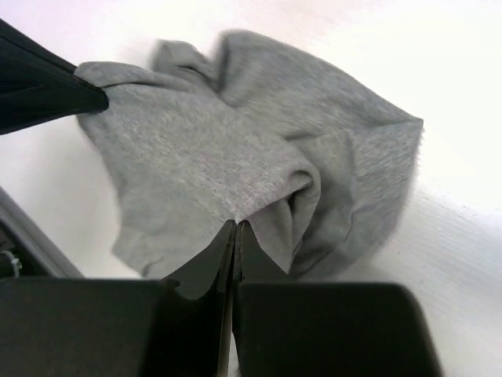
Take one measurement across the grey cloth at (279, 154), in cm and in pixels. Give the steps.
Real size: about 24.3 cm
Endpoints: (101, 153), (414, 155)
Size in pixels = sqrt((414 - 101)^2 + (155 - 153)^2) = 313 px
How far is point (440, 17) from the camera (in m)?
0.201
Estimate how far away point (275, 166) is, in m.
0.196
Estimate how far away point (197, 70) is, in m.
0.284
